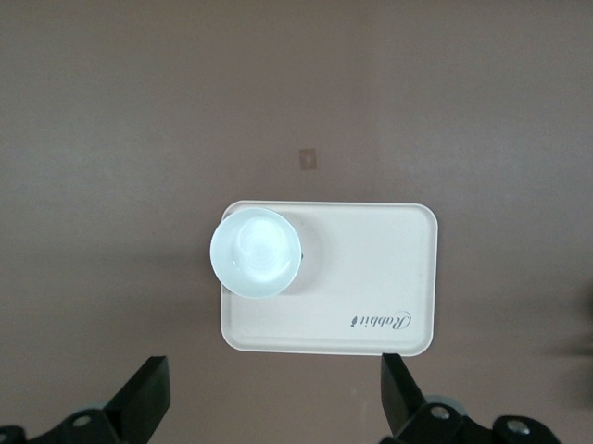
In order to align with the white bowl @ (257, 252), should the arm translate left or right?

Left!

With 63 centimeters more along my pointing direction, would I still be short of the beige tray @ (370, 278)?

no

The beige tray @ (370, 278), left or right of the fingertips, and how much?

Approximately 11.1 centimeters to the right.

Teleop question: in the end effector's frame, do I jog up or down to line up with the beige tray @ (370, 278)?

Move down.

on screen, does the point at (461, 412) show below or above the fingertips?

The point at (461, 412) appears below the fingertips in the photo.

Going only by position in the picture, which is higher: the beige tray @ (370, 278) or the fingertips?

In the picture, the beige tray @ (370, 278) appears higher than the fingertips.

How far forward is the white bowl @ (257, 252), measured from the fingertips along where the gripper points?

34.1 centimeters.

